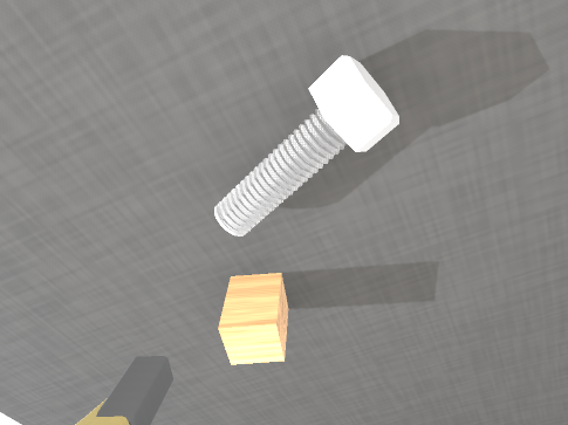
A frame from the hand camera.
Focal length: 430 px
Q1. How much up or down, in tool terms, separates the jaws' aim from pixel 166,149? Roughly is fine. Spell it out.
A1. up one inch

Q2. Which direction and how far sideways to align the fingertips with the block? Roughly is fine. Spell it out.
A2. left two inches

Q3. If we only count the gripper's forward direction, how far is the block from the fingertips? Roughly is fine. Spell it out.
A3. four inches

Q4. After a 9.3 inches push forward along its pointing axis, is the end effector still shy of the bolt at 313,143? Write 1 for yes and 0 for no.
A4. 0

